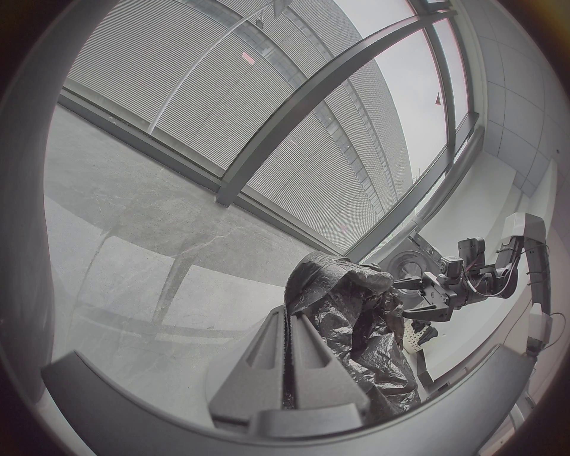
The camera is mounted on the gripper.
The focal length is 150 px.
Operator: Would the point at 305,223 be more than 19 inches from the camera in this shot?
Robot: Yes
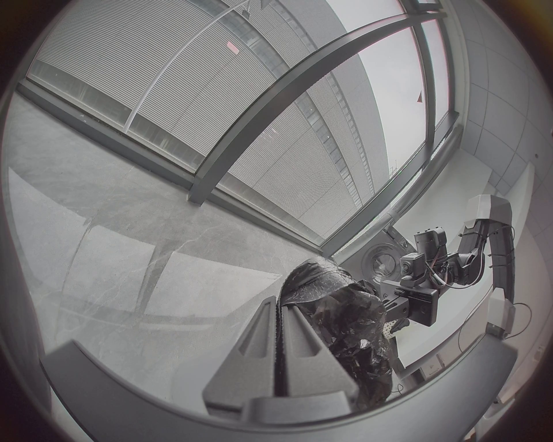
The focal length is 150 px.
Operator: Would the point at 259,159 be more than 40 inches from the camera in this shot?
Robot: No
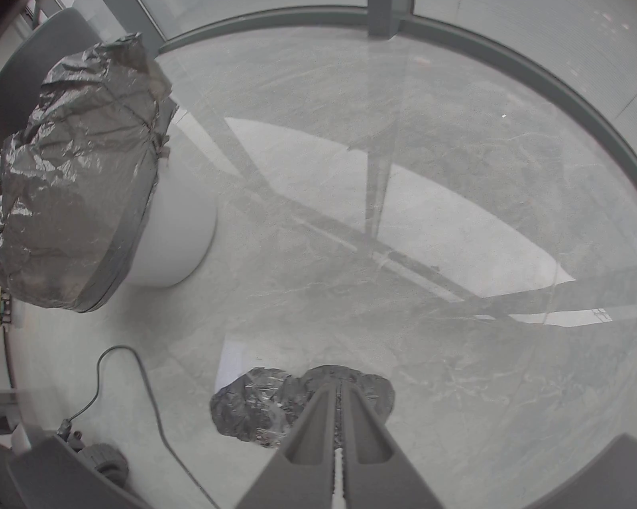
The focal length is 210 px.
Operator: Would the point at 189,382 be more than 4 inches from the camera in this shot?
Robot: Yes
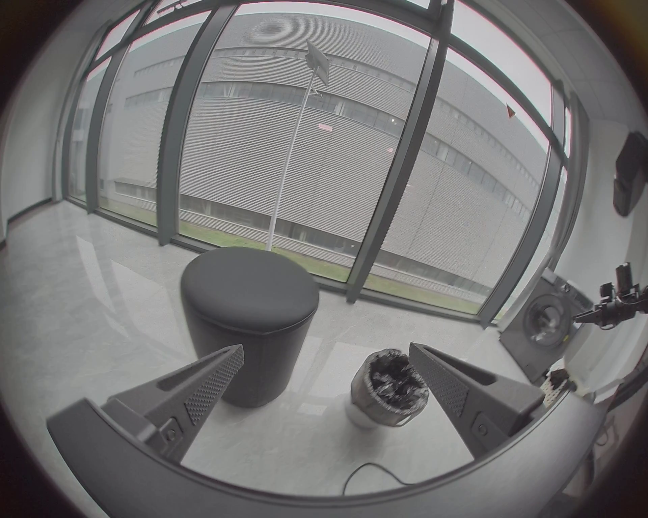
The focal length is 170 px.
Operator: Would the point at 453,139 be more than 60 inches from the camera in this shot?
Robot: No
